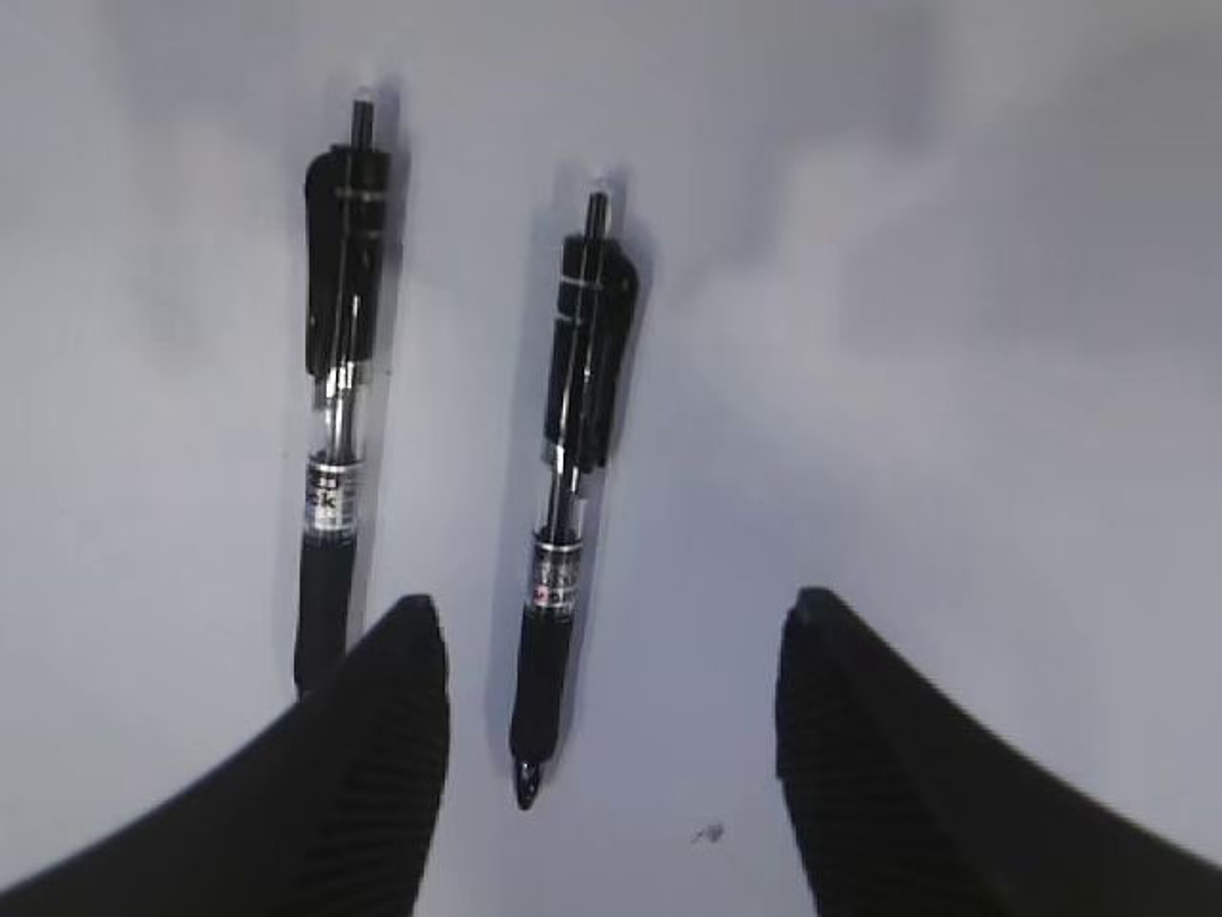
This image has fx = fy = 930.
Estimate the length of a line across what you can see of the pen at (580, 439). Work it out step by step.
Physical size: about 13.1 cm
Opposite edges: (544, 765), (608, 199)
Size in the image = sqrt((608 - 544)^2 + (765 - 199)^2) = 570 px
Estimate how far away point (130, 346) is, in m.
0.21
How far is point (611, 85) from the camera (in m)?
0.18
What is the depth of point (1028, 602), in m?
0.21
